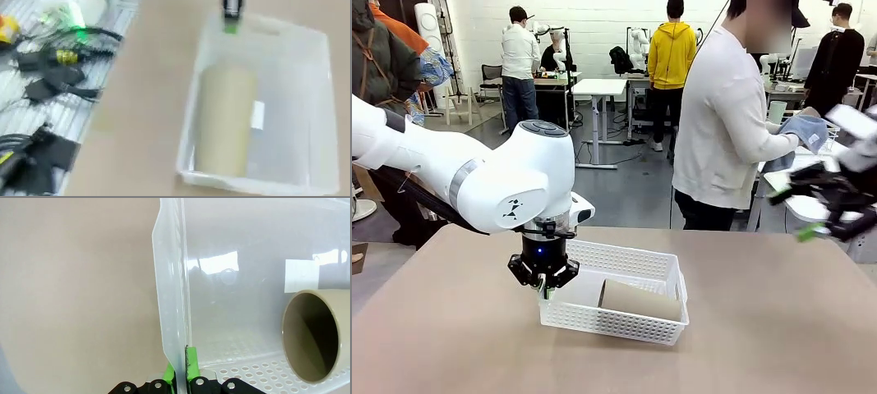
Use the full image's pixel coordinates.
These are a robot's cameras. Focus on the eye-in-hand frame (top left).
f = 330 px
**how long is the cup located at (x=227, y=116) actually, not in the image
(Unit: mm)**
147 mm

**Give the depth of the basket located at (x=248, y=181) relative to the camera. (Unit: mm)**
404 mm

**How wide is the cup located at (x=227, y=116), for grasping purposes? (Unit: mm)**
70 mm

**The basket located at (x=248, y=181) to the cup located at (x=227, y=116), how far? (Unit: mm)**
92 mm

